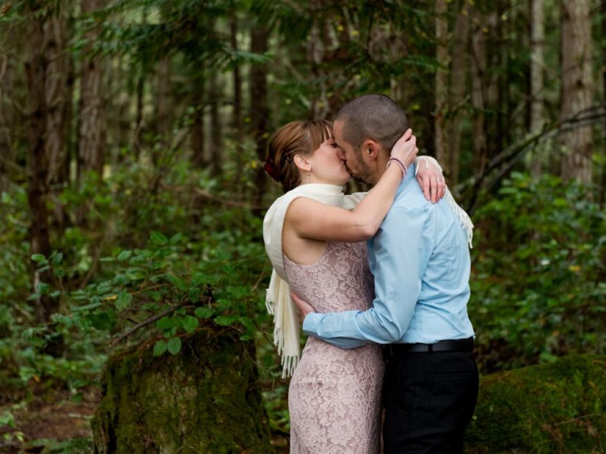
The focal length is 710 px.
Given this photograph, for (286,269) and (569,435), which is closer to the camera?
(286,269)

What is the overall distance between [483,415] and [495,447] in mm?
201

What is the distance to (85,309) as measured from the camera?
3915 mm

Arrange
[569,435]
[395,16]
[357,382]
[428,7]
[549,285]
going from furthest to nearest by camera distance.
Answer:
[428,7], [549,285], [395,16], [569,435], [357,382]

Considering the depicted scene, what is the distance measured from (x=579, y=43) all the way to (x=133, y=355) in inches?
374

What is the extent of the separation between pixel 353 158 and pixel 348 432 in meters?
1.07

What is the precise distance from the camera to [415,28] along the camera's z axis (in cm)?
550

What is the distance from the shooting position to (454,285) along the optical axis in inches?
108

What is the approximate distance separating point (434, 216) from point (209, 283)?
1745 millimetres

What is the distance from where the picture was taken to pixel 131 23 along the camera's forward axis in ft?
19.0

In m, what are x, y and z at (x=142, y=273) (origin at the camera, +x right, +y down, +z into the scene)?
(-0.93, 0.27, 4.14)

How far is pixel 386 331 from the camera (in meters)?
2.60

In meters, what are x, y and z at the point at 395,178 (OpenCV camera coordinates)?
(0.35, -0.18, 2.66)

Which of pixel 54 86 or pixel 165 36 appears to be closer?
pixel 165 36

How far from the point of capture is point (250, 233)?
8592mm

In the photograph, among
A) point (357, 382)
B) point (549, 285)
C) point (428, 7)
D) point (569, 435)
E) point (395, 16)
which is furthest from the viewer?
point (428, 7)

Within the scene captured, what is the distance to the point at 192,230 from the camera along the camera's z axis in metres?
9.82

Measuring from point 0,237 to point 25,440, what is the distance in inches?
148

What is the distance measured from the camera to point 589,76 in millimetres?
11254

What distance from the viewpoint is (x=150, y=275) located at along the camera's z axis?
418 cm

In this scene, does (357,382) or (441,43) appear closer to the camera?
(357,382)

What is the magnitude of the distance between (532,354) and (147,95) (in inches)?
1364

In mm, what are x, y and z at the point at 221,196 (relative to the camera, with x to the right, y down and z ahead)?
(-1087, -407, 9552)
